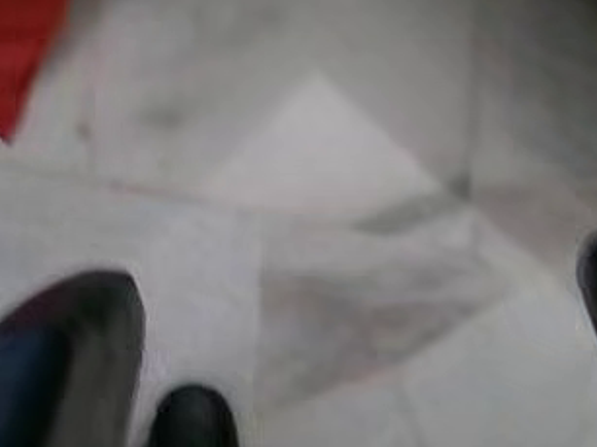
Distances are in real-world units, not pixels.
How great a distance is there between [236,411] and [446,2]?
1.336 feet

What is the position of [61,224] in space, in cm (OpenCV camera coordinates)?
(-20.0, 0.2, 64.9)

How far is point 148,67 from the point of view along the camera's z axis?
665 mm

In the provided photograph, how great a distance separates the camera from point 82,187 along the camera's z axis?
652 mm

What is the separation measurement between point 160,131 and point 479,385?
33.7 centimetres

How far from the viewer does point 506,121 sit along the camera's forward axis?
0.675 meters

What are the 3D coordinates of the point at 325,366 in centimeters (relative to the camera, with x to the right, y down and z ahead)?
(2.2, 11.7, 63.4)

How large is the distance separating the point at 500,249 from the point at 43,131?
0.396 metres

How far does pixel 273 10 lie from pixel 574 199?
0.304 m

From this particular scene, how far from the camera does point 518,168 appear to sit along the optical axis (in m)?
0.664

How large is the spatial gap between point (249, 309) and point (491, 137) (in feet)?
0.822

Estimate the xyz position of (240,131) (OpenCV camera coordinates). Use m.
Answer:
(-0.050, -0.077, 0.659)

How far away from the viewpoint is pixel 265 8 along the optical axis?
0.686 m

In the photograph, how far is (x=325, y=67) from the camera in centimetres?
67.5

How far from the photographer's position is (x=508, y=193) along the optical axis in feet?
2.156

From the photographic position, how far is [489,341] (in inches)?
24.99

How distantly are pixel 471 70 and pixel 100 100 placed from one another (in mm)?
321

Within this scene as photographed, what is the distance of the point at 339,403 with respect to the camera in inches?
24.81
